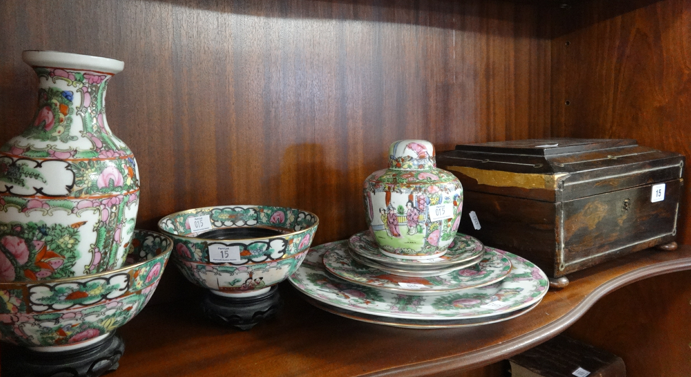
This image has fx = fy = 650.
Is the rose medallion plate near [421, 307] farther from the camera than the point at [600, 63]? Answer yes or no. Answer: no
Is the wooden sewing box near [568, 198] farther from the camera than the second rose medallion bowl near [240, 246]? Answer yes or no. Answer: yes
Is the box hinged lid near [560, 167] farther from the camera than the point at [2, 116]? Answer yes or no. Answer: yes
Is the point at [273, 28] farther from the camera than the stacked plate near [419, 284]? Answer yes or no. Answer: yes
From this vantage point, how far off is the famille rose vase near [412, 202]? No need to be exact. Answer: around 27 inches
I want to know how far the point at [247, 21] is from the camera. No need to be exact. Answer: around 30 inches
